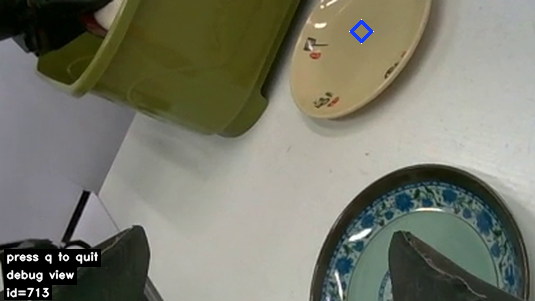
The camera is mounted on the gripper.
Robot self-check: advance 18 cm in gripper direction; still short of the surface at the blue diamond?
Yes.
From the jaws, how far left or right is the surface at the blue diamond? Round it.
Should be 7 cm right.
